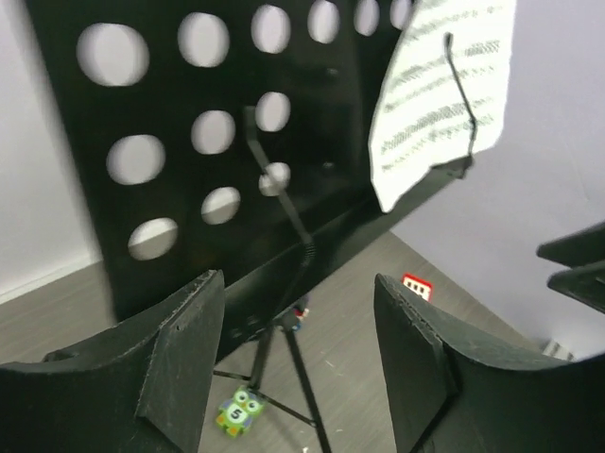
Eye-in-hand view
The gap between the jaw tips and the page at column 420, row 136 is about 28 cm.
